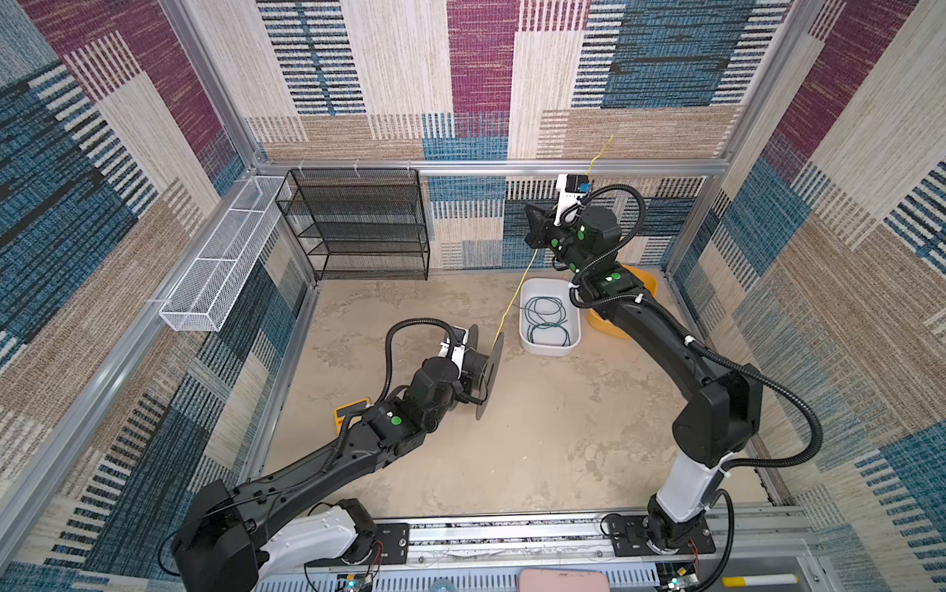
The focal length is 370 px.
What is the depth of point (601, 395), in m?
0.95
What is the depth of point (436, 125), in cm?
90.8
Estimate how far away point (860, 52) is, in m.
0.65
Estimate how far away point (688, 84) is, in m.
0.85
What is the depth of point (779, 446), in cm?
83.8
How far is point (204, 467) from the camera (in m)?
0.77
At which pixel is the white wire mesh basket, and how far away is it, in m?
(207, 295), 0.718 m
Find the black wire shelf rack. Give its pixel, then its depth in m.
(351, 224), 1.123 m
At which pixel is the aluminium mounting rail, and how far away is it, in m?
(467, 553), 0.730 m
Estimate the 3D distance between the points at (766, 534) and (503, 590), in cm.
55.1
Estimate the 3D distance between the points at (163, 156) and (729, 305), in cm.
132.0
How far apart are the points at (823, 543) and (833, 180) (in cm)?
70.6
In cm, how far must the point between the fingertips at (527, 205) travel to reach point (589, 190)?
15.3
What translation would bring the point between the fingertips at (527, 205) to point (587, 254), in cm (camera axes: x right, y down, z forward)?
8.0, 12.1, -14.4
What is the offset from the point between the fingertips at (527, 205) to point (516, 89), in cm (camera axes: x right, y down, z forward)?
-1.7, -28.2, 7.3
